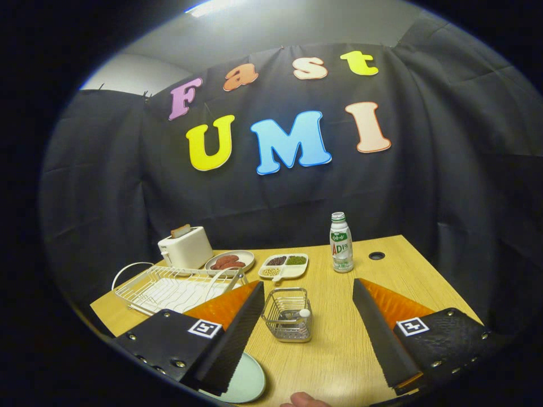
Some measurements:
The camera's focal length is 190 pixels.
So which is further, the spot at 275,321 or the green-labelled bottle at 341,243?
the green-labelled bottle at 341,243
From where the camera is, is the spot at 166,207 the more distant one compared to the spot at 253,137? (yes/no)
yes
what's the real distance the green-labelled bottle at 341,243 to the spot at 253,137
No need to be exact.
68 cm
